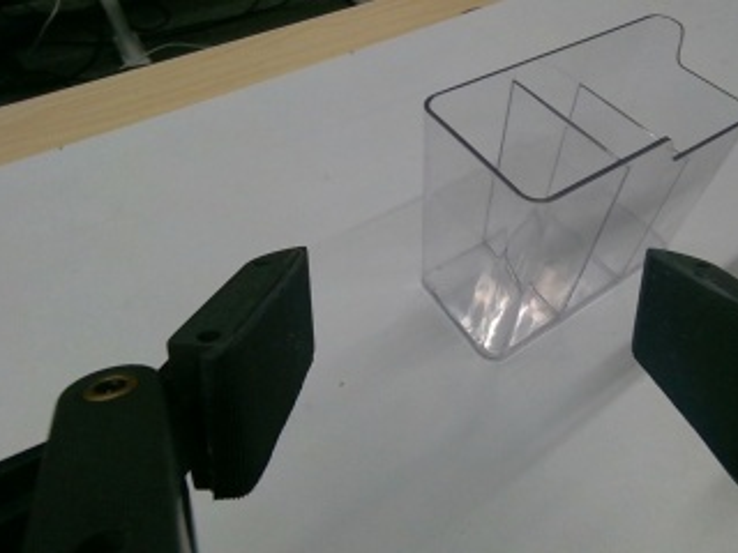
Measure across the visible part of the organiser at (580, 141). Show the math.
Physical span ≈ 14.6 cm
Opposite edges: (422, 257), (696, 74)
Span in the image = sqrt((696 - 422)^2 + (257 - 74)^2) = 329 px
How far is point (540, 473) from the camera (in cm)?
20.0
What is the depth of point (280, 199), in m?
0.283
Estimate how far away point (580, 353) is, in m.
0.232
